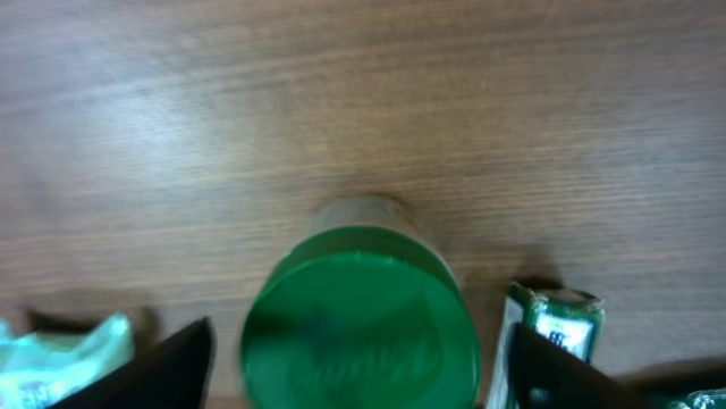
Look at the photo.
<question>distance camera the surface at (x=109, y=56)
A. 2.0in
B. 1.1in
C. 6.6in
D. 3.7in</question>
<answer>C</answer>
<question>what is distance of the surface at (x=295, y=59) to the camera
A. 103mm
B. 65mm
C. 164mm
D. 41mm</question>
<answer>C</answer>
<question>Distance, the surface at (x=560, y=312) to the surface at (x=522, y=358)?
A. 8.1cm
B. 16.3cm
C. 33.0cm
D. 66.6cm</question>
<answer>A</answer>
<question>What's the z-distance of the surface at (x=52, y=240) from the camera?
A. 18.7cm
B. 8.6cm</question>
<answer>A</answer>
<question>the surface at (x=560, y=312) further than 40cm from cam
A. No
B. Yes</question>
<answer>A</answer>
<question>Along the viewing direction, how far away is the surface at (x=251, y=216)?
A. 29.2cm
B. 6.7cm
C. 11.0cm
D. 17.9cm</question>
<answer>D</answer>
